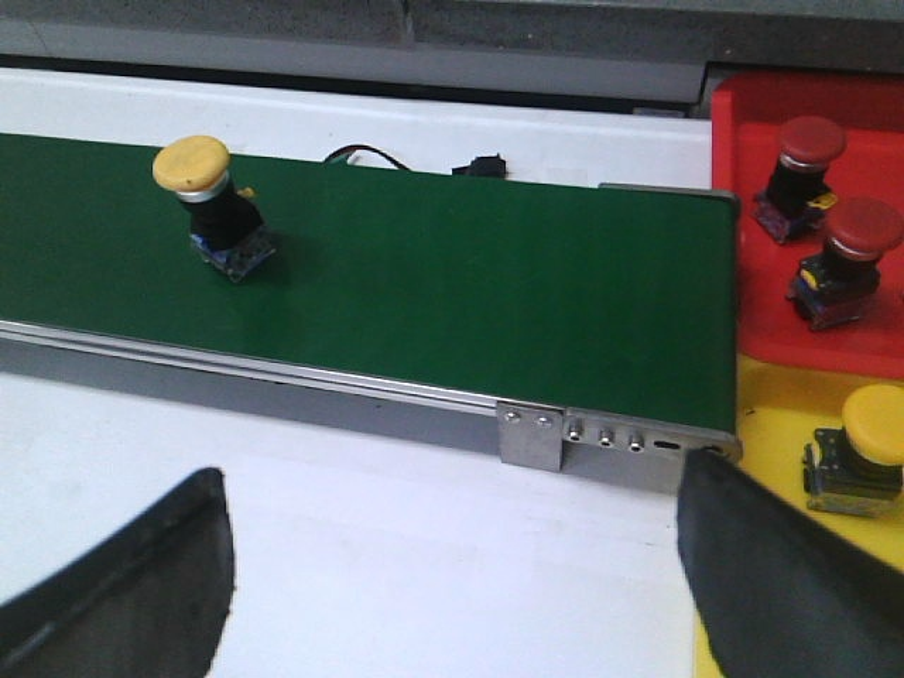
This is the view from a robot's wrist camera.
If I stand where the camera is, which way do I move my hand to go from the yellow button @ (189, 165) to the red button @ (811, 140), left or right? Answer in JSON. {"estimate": "right"}
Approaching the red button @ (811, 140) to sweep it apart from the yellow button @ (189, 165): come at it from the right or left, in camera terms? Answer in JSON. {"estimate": "left"}
